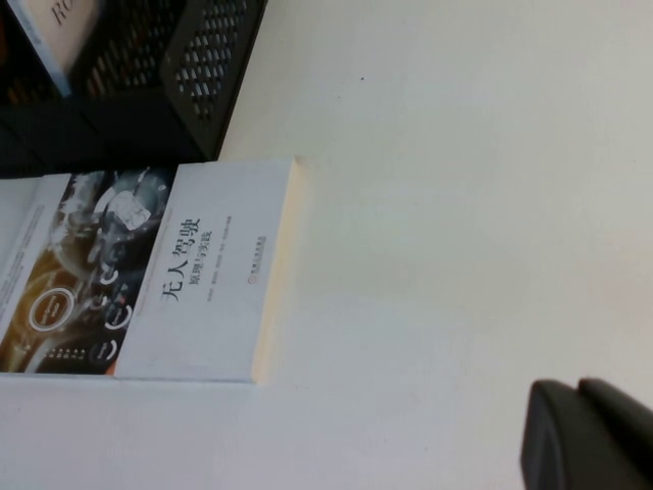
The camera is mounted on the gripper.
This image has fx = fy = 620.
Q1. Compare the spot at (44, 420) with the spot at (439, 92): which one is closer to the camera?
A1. the spot at (44, 420)

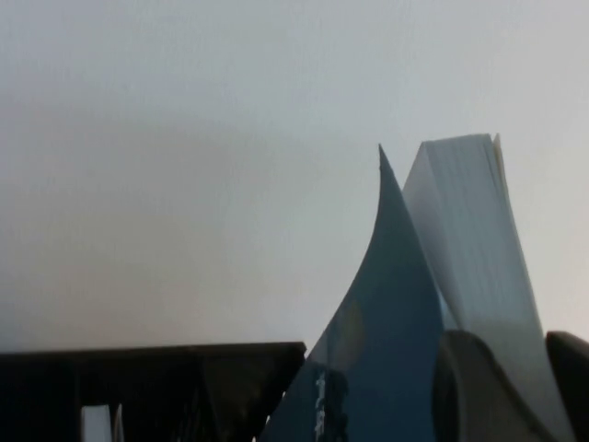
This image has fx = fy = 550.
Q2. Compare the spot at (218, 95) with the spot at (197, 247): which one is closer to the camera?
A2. the spot at (218, 95)

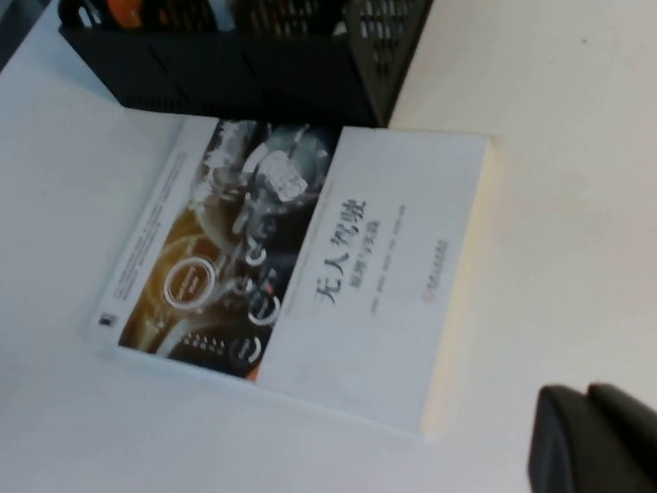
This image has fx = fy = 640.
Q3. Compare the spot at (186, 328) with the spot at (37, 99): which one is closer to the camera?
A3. the spot at (186, 328)

